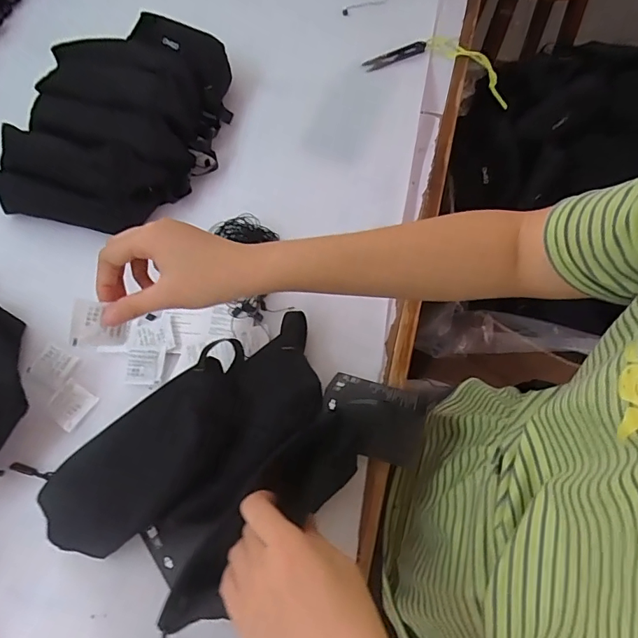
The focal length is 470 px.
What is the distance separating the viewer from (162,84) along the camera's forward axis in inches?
20.60

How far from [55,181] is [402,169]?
1.359 feet

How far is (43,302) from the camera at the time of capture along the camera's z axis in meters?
0.506

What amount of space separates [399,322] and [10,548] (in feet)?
1.349

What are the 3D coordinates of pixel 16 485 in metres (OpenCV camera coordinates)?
(-0.276, 0.151, 0.426)

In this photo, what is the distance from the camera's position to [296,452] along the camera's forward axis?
39.7cm

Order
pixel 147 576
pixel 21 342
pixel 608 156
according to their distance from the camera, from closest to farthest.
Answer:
pixel 147 576, pixel 21 342, pixel 608 156

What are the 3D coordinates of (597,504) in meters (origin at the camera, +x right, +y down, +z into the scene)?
(0.154, 0.103, 0.261)

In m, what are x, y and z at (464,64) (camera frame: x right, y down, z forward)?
(0.205, -0.359, 0.649)

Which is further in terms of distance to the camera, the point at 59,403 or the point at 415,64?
the point at 415,64

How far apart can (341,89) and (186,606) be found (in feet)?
1.871

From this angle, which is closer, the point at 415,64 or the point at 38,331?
the point at 38,331

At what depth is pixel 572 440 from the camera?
0.290m

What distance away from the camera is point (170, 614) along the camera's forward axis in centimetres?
31.2

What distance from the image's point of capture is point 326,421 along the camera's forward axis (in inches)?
16.03

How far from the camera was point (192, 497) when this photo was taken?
0.381m

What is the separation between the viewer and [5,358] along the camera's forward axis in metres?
0.445

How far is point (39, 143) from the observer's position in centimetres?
50.4

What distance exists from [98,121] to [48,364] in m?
0.267

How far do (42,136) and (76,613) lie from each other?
18.53 inches

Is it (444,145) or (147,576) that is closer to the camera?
(147,576)

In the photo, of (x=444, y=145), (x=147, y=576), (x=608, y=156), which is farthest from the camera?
(x=608, y=156)

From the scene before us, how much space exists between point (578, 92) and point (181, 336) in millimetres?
737
